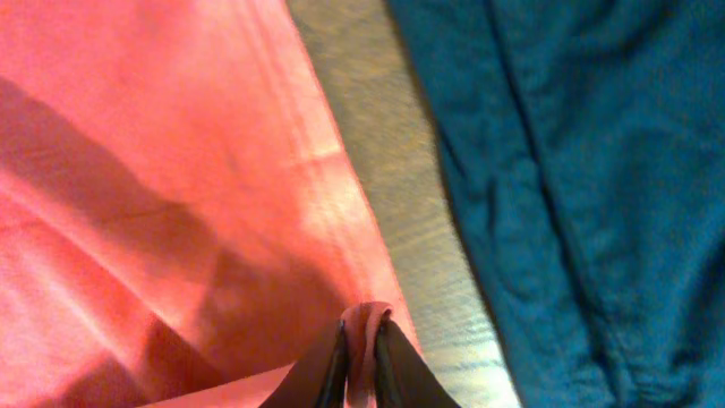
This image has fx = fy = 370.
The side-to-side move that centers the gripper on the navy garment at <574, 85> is 3.2 inches right.
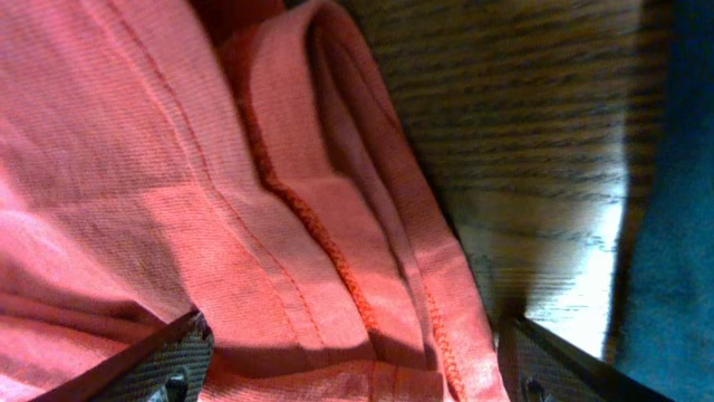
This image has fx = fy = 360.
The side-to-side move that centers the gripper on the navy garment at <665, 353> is 2.7 inches right.
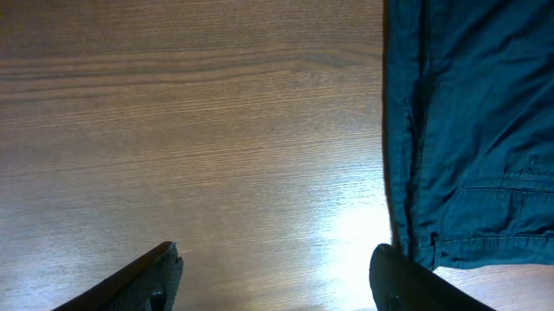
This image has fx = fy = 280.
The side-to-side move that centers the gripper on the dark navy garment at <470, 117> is 7.9 inches right.
